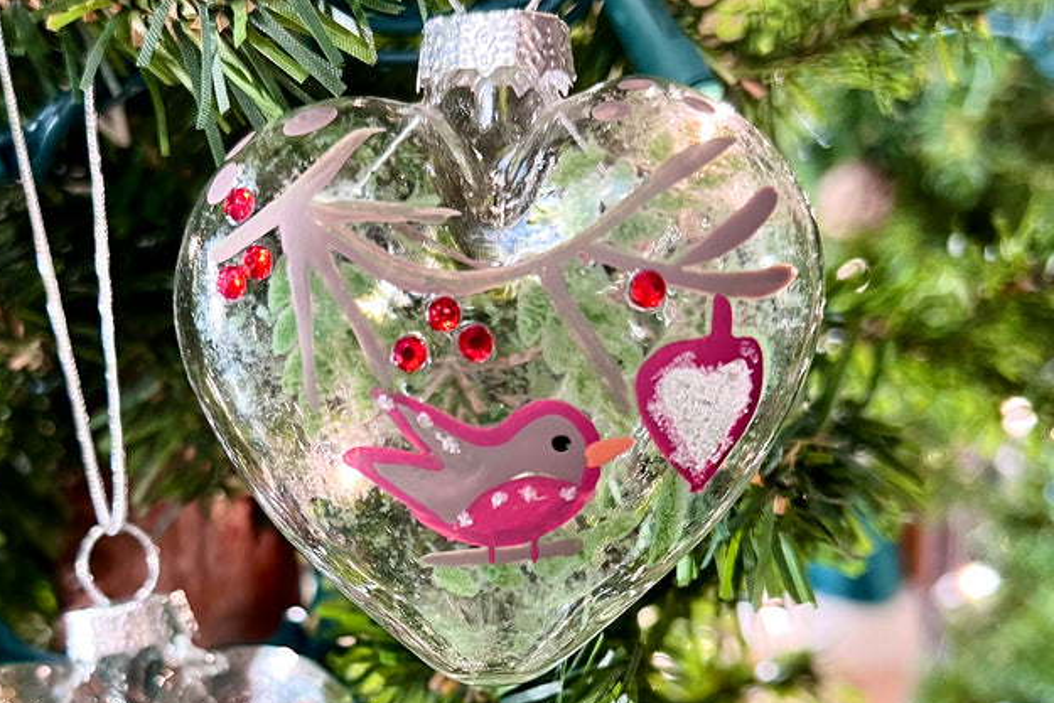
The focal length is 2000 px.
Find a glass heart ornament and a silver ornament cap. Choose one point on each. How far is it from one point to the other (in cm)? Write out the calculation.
Glass heart ornament: at (500, 336), depth ≈ 23.6 cm
Silver ornament cap: at (496, 53), depth ≈ 23.7 cm
Difference across the image ≈ 3.4 cm
Depth difference = 23.7 - 23.6 = 0.1 cm
Straight-line distance = sqrt(difference across the image^2 + depth difference^2) = sqrt(3.4^2 + 0.1^2) = 3.4 cm
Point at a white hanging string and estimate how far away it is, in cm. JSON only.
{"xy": [58, 307], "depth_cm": 26.2}
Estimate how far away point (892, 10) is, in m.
0.276
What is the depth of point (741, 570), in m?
0.281
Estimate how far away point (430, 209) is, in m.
0.238
